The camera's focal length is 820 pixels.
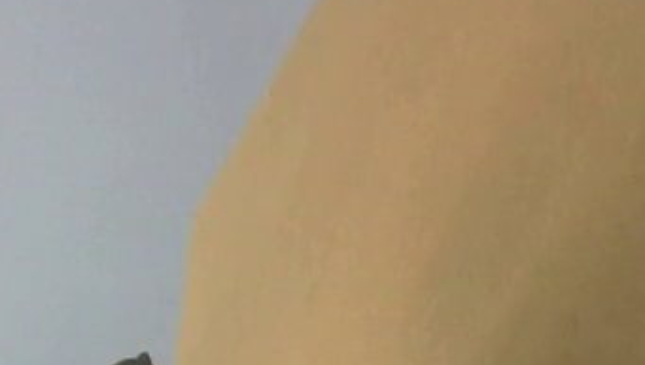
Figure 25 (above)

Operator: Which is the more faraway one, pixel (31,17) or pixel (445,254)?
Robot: Pixel (31,17)
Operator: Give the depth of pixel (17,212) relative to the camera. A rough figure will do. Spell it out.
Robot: Twenty-five inches
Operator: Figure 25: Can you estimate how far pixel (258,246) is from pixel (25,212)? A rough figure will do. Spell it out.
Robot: Fourteen inches
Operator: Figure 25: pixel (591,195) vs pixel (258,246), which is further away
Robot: Pixel (258,246)
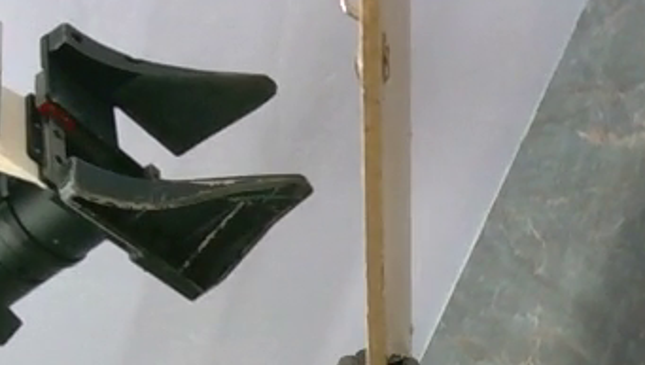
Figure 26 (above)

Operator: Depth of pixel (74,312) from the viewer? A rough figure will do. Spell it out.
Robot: Thirty-one inches
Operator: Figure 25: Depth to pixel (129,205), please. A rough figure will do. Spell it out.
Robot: Twenty-five inches
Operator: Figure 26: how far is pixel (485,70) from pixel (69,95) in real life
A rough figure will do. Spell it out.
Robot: Sixteen inches
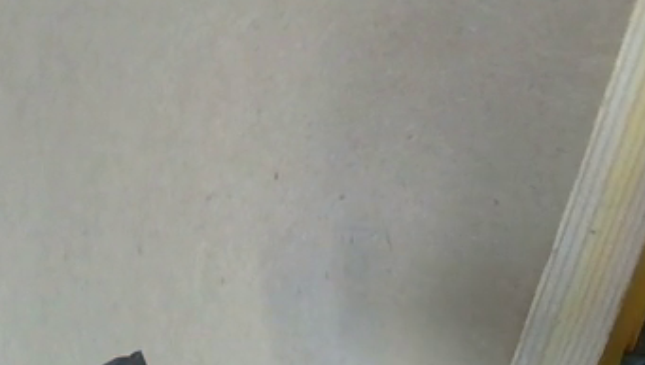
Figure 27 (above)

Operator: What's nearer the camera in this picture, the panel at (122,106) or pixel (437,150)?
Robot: Pixel (437,150)
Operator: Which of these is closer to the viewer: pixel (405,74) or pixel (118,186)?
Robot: Pixel (405,74)
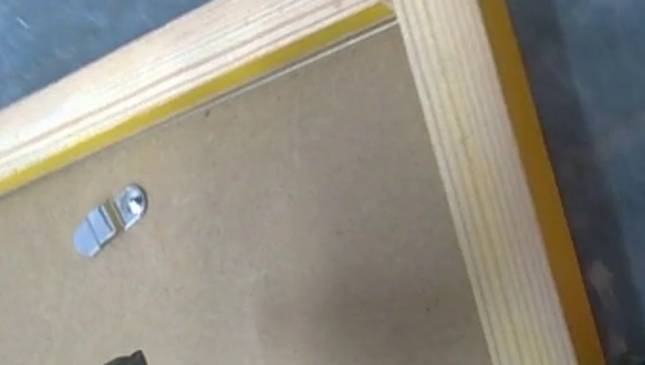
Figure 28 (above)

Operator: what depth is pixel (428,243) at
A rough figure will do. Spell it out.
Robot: Six inches
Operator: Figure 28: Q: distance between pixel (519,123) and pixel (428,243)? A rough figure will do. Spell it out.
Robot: One inch
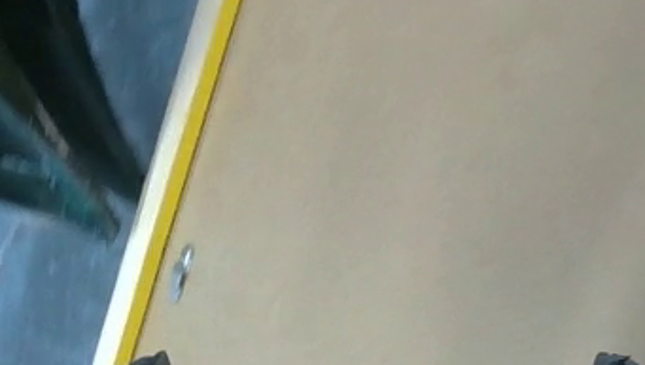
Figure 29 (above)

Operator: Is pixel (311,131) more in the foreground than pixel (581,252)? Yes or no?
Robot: No
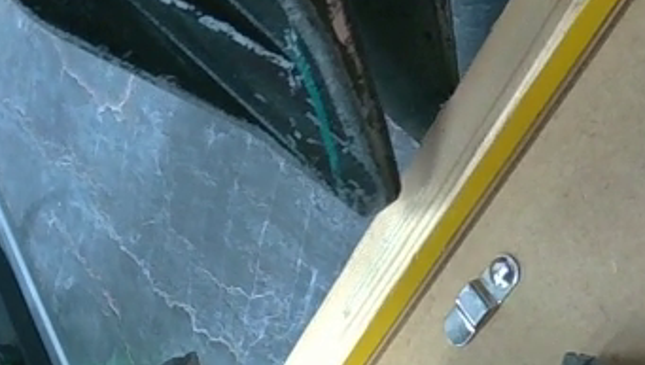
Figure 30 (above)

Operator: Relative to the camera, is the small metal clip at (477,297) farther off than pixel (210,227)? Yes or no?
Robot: No
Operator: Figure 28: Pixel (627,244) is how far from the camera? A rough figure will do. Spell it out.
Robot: Six inches
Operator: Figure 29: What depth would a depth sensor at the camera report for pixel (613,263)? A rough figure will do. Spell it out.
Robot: Eight inches
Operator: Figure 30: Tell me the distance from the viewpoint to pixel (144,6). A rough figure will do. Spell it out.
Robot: Six inches
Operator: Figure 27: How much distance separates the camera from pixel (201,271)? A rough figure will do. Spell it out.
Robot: Eight inches
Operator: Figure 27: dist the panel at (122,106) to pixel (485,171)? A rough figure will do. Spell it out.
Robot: Four inches
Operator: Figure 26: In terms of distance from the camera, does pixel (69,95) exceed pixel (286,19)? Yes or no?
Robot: No
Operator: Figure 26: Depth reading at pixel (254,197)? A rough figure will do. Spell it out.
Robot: Sixteen inches
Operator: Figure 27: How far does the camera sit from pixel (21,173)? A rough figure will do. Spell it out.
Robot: Ten inches
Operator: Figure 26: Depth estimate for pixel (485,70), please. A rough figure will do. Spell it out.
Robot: Twenty-nine inches
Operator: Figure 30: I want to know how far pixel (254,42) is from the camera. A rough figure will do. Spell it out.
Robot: Six inches
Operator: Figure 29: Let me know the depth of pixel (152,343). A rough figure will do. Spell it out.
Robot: Fourteen inches
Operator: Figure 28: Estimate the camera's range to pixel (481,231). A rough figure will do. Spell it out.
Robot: Six inches
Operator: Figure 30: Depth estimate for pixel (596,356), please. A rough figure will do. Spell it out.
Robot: Six inches
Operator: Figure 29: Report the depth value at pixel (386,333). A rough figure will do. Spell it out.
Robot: Ten inches
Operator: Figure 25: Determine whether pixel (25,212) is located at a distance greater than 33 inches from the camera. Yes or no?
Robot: No
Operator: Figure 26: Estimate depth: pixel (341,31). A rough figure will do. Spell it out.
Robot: Twenty-eight inches
